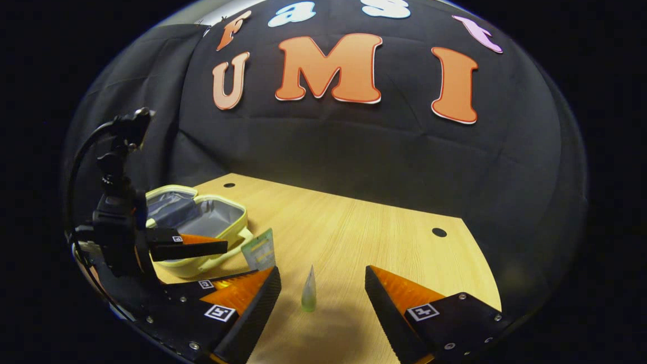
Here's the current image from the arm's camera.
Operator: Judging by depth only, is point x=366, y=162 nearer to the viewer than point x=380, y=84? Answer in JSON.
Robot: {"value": false}
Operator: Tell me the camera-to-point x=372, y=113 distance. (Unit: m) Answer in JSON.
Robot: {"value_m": 0.496}
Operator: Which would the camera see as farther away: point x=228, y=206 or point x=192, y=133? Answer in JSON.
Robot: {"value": "point x=192, y=133"}
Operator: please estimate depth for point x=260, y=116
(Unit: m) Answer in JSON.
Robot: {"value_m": 0.636}
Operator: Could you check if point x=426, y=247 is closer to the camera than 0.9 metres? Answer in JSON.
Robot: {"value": true}
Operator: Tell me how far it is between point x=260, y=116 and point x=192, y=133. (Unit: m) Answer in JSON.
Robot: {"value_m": 0.540}
